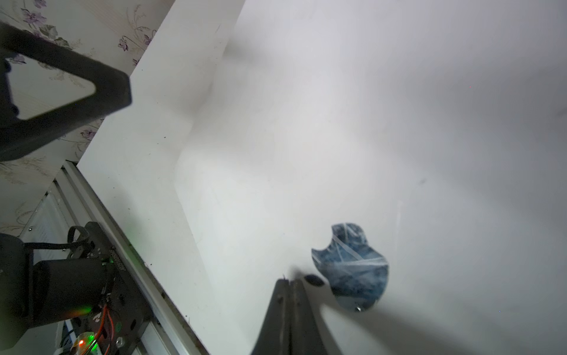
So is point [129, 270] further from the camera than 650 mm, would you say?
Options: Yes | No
No
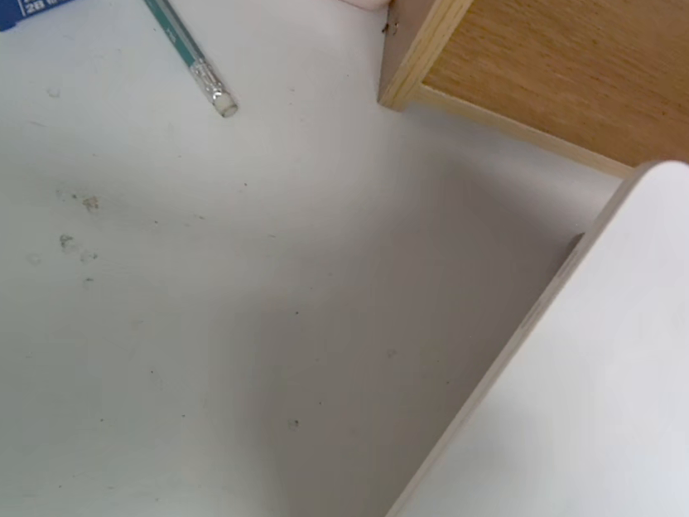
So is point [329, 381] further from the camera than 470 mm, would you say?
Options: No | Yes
No
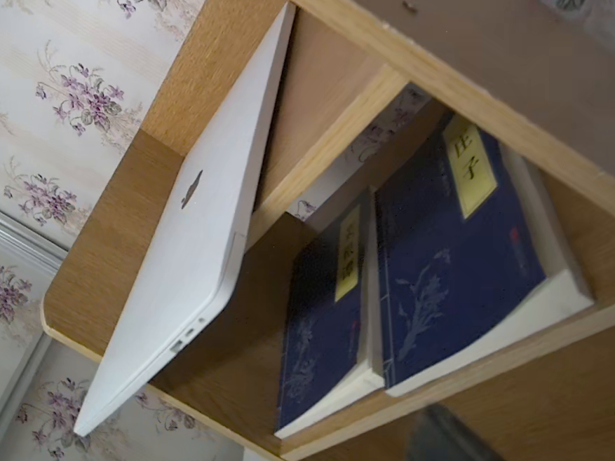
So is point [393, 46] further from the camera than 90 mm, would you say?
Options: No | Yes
Yes
